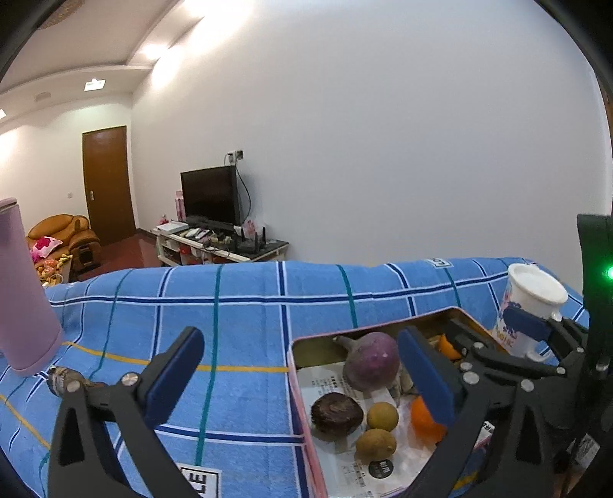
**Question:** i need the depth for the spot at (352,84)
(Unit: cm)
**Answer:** The spot at (352,84) sits about 97.2 cm away.

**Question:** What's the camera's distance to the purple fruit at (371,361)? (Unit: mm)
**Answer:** Around 172 mm.

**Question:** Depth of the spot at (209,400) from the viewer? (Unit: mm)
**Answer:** Roughly 176 mm from the viewpoint.

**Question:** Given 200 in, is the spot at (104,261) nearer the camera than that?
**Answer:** yep

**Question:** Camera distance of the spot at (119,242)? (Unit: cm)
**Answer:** Around 322.0 cm.

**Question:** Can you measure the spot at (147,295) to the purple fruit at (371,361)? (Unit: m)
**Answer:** The distance is about 0.269 m.

